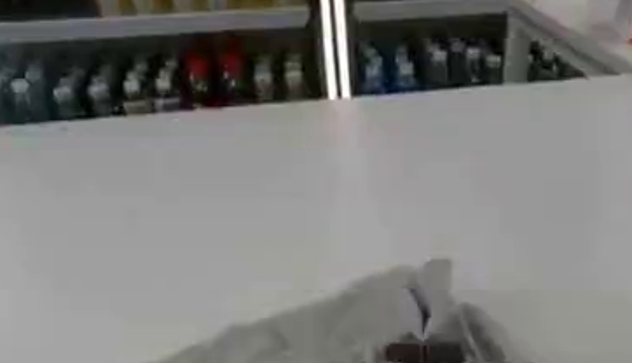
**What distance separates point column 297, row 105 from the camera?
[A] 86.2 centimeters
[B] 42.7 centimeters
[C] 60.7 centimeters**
C

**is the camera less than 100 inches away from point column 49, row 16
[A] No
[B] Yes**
B

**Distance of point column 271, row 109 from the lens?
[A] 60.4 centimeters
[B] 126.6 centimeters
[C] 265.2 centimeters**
A

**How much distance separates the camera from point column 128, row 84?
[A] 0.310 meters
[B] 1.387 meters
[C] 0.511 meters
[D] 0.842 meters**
B

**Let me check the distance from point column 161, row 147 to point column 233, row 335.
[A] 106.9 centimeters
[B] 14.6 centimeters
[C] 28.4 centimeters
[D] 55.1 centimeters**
C

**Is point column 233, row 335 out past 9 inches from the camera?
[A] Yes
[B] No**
A

